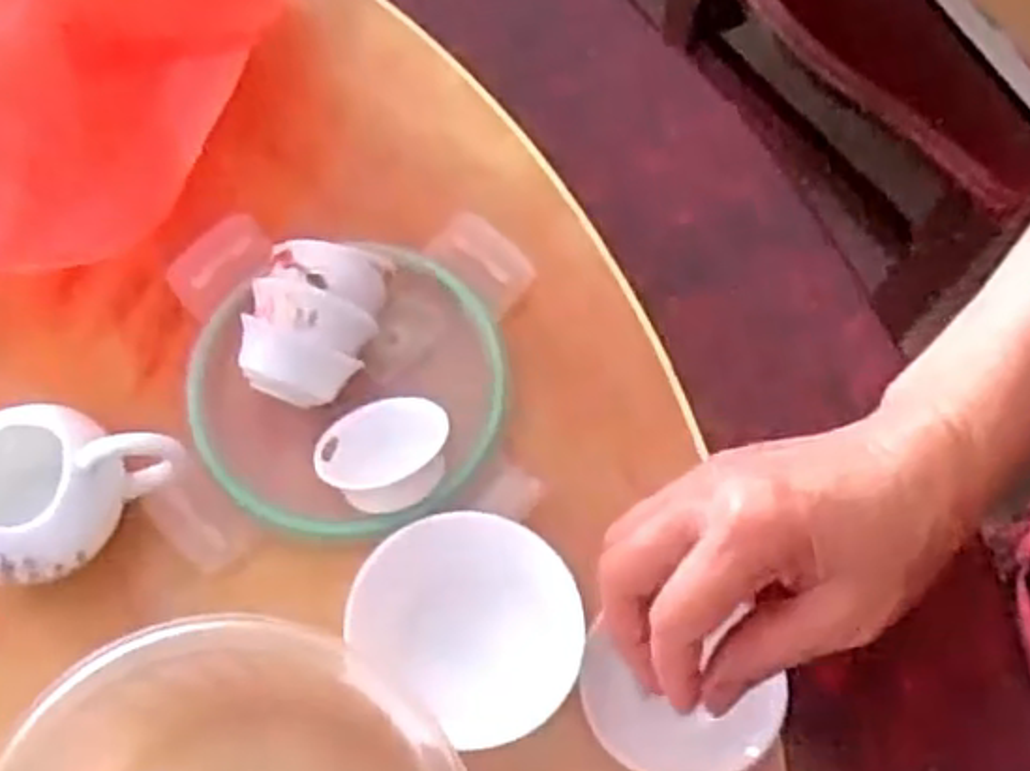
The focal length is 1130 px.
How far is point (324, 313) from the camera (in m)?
0.46
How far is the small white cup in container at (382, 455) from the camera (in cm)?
46.9
